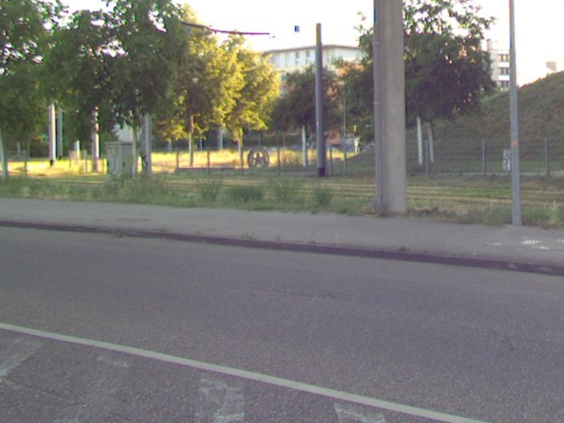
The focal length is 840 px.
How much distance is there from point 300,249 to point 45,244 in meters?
4.38

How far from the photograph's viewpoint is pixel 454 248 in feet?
38.9

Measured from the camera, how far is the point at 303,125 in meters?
40.7

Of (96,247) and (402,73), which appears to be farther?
(402,73)

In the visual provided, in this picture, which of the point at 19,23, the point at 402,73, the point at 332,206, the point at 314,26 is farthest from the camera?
the point at 314,26

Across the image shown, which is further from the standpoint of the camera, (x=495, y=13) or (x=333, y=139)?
(x=333, y=139)

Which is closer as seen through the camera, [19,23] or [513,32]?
[513,32]

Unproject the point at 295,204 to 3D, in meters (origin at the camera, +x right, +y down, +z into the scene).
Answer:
(0.39, -0.19, 21.22)

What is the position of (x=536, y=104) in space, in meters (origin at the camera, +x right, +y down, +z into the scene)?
(13.43, -5.43, 42.88)

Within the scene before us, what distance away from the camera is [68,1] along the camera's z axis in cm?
3234

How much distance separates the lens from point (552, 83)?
44.2 metres

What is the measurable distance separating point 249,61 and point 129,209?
41973 mm

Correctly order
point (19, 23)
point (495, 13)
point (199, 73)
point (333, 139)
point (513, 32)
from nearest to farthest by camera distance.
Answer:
point (513, 32) → point (19, 23) → point (495, 13) → point (333, 139) → point (199, 73)

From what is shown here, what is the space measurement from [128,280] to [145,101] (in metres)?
15.8

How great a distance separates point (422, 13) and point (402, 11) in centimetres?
1649

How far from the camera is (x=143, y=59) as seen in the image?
23239mm

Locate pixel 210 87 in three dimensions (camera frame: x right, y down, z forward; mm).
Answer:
(-4423, -7770, 54765)

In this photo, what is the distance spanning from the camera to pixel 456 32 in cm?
3626

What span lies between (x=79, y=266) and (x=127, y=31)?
538 inches

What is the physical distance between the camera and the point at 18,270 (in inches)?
449

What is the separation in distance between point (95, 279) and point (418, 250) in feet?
14.2

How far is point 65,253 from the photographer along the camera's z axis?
13.3 metres

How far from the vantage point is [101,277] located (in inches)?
419
